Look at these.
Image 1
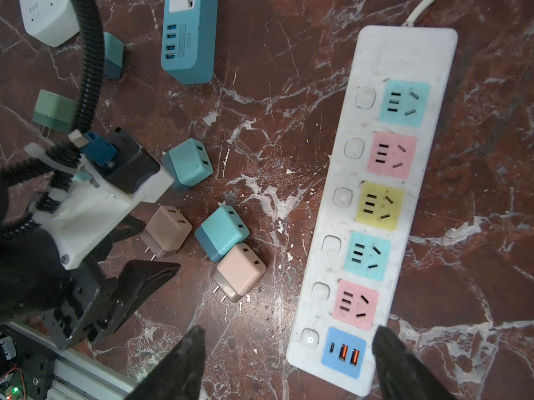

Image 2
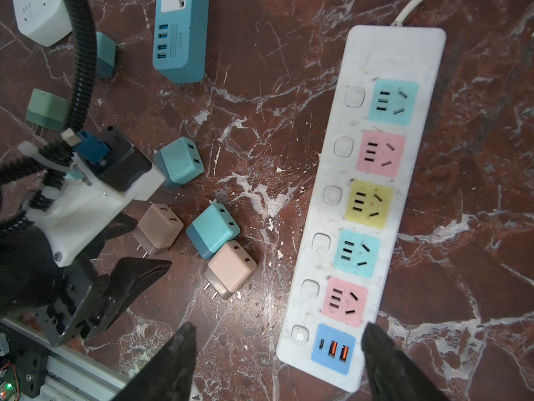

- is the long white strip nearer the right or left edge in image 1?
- right
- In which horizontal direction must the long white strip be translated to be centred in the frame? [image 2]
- left
